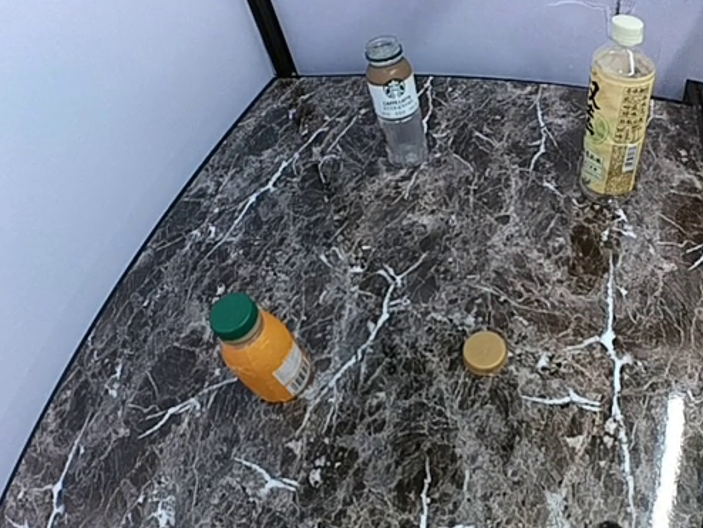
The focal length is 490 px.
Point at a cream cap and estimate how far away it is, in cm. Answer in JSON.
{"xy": [626, 26], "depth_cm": 33.6}
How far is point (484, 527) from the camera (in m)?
0.350
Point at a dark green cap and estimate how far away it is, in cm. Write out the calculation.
Location: (234, 315)
Edges: (215, 334), (251, 298)
Size in pixels = √((251 - 215)² + (334 - 298)²) = 51 px
Actual size ≈ 3.9 cm
Distance = focal length · actual size / size in pixels = 490 · 3.9 / 51 = 37.5 cm
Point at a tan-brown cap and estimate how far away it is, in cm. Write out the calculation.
Location: (484, 349)
Edges: (485, 330), (485, 375)
Size in pixels = 375 - 330 = 45 px
Actual size ≈ 4.1 cm
Distance = focal length · actual size / size in pixels = 490 · 4.1 / 45 = 44.6 cm
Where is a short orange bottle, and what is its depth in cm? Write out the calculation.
Location: (262, 353)
Edges: (233, 372), (282, 323)
Size in pixels = √((282 - 233)² + (372 - 323)²) = 69 px
Actual size ≈ 6.0 cm
Distance = focal length · actual size / size in pixels = 490 · 6.0 / 69 = 42.6 cm
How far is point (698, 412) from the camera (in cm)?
35.3
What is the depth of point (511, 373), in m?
0.418
